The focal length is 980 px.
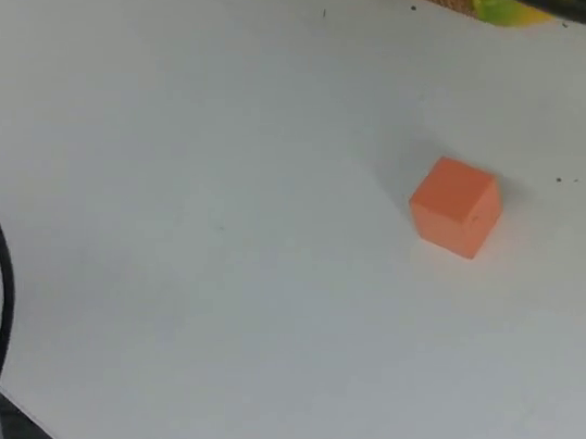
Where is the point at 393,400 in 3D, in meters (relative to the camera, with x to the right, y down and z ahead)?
(0.051, 0.093, 0.501)

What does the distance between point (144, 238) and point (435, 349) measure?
0.661 feet

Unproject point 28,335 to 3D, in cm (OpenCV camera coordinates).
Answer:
(-15.1, 6.8, 59.5)

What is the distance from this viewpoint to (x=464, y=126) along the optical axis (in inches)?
23.37

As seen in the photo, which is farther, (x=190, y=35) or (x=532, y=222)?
(x=190, y=35)

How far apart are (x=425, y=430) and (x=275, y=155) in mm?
215

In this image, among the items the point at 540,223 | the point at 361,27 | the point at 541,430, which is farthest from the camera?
the point at 361,27

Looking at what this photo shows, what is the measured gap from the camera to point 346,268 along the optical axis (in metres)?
0.557

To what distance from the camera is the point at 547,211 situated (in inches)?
21.28

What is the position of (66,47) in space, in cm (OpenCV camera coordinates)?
(-16.0, -12.3, 74.3)

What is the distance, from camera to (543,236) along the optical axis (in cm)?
53.1

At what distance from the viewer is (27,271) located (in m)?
0.626

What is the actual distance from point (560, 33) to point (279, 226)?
21.8cm

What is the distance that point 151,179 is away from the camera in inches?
25.26

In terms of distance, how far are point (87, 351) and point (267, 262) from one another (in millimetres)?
113

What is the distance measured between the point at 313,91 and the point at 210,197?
0.098 metres

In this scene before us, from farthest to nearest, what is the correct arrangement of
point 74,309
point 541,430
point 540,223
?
point 74,309 → point 540,223 → point 541,430

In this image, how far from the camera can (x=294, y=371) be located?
52.8 cm

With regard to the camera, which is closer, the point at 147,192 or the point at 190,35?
the point at 147,192

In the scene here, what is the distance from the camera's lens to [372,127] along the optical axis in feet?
2.017

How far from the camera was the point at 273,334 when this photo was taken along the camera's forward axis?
546 mm

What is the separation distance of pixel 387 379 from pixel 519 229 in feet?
0.373

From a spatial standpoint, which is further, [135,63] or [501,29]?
[135,63]
